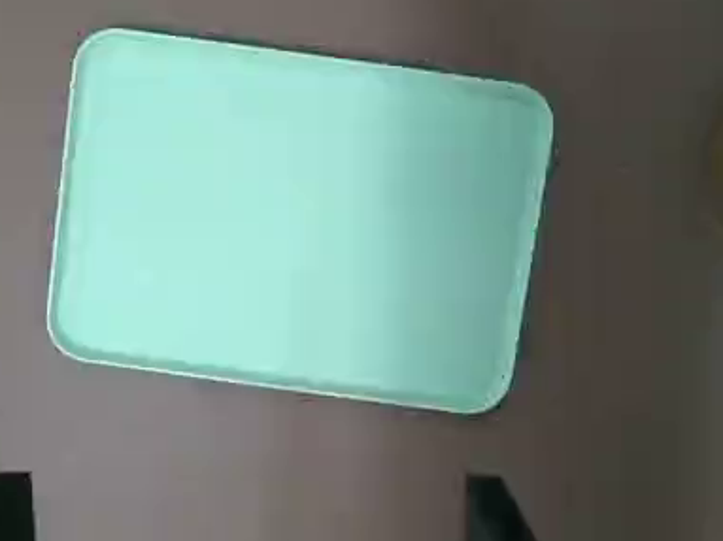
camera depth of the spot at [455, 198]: 60.0 centimetres
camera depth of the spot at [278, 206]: 58.9 centimetres
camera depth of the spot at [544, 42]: 59.2 centimetres
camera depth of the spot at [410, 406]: 61.9 centimetres
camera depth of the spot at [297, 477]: 61.8 centimetres
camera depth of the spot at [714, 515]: 65.1 centimetres
